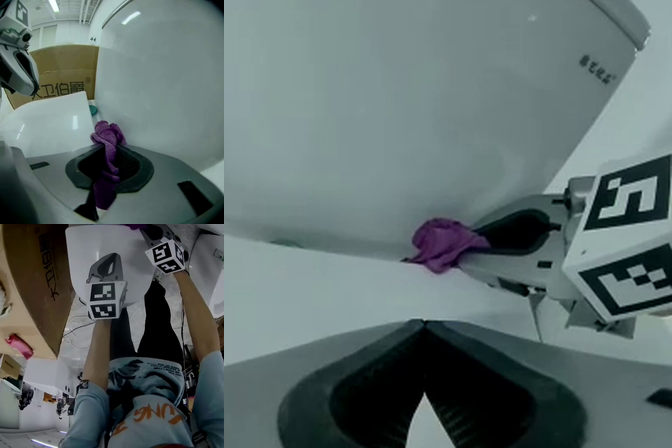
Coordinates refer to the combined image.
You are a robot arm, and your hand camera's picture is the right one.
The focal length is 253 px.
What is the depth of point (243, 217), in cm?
22.6
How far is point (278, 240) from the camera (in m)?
0.248
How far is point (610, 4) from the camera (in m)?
0.140
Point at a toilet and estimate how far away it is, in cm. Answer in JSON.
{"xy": [387, 53], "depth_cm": 15.3}
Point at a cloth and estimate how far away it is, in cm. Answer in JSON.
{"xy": [446, 242], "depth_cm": 23.6}
